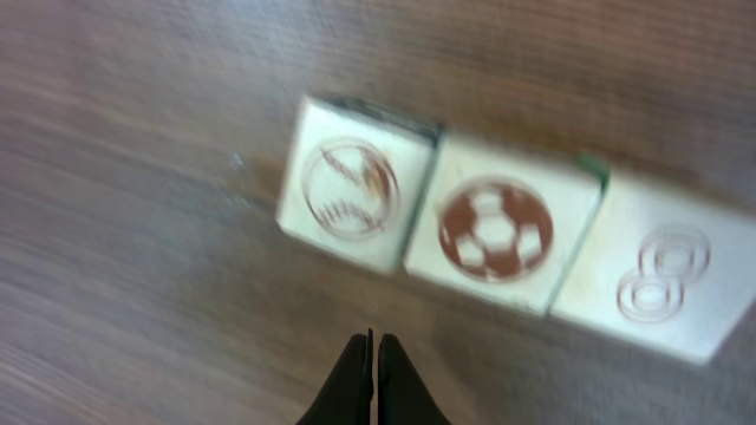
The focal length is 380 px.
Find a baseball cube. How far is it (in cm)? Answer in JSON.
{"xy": [360, 154], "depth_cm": 7.7}
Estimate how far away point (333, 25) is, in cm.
9.9
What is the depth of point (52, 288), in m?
0.163
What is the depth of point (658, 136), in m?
0.087
